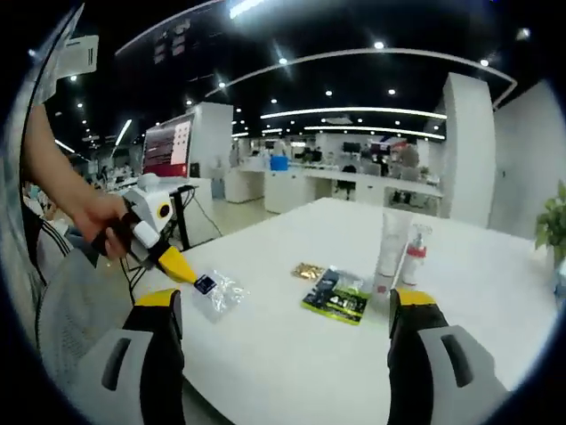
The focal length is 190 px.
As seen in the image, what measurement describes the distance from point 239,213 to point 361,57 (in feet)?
11.81

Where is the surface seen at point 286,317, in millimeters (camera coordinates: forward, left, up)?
(300, -5, -188)

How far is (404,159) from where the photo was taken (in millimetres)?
3461

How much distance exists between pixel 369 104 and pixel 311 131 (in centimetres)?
204.0

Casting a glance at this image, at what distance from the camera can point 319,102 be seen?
14.816 ft

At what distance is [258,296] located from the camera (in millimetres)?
355

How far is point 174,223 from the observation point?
1926mm

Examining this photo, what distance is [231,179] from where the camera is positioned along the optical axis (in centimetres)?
381.1

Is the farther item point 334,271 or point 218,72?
point 218,72

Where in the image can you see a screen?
(166, 146)

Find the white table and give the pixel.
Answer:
(265,355)

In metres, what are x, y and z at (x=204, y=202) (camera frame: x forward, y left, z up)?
(2.071, 0.921, 0.113)

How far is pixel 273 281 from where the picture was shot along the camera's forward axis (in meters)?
0.40

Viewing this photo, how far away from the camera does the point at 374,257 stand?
0.50 metres

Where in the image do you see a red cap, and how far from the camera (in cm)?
(413, 252), 26.0 cm

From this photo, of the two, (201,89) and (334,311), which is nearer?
(334,311)

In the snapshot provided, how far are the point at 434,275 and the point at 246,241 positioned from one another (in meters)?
0.58

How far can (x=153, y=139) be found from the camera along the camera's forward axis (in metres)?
0.60

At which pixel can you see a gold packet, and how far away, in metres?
(308, 272), 0.441 metres

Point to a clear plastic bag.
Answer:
(219, 294)

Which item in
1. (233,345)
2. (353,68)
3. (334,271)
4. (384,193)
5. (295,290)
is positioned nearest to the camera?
(233,345)

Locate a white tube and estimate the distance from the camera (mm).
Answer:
(391, 244), 280 mm

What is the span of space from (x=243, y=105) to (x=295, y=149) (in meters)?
2.13
